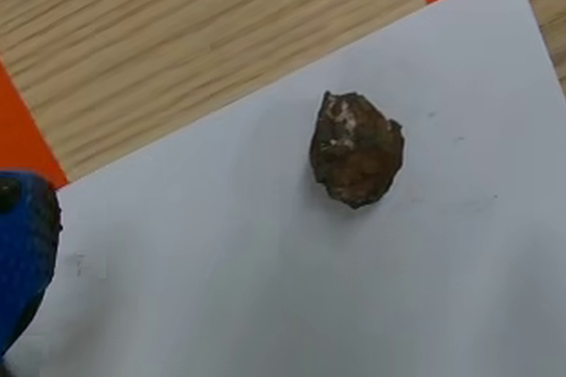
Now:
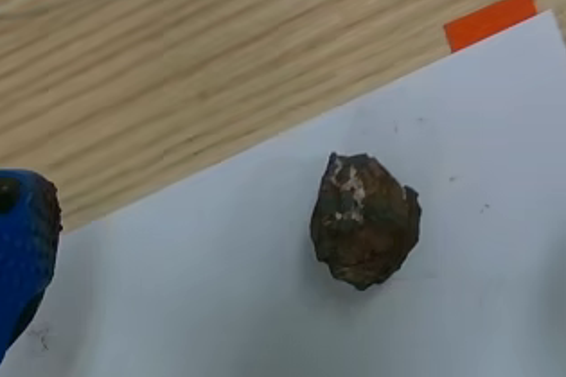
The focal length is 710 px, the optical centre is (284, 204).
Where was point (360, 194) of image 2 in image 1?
[351, 124]
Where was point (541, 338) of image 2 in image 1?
[512, 254]
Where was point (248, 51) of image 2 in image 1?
[252, 6]
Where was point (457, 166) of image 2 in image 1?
[435, 103]
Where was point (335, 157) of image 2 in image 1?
[329, 94]
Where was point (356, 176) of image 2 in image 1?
[348, 110]
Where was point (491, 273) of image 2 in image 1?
[467, 197]
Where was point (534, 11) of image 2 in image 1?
out of view
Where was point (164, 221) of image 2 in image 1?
[182, 157]
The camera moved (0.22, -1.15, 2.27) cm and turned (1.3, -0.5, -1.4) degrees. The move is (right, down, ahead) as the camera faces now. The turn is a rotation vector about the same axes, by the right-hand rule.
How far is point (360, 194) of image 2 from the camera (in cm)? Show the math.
Match in image 1: (351, 124)
Lens distortion: small
Without the rotation = (351, 124) rotated by (-1.3, 0.5, 1.4) degrees = (359, 142)
Parallax in y = 142 − 194 = -52 px
Pixels from centre = 142 − 204 = -62 px
Depth = (focal length × move down − pixels from centre × move ahead) ÷ parallax = (710 × (-1.15) − (-62) × 2.27) ÷ (-52) = (-816.5 − (-140.74)) ÷ (-52) = -675.76 ÷ (-52) = 13.0 cm
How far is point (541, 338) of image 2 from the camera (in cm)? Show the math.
Match in image 1: (512, 254)
Lens distortion: small
Without the rotation = (512, 254) rotated by (-1.3, 0.5, 1.4) degrees = (518, 276)
Parallax in y = 276 − 338 = -62 px
Pixels from centre = 276 − 204 = 72 px
Depth = (focal length × move down − pixels from centre × move ahead) ÷ parallax = (710 × (-1.15) − 72 × 2.27) ÷ (-62) = (-816.5 − 163.44) ÷ (-62) = -979.94 ÷ (-62) = 15.8 cm
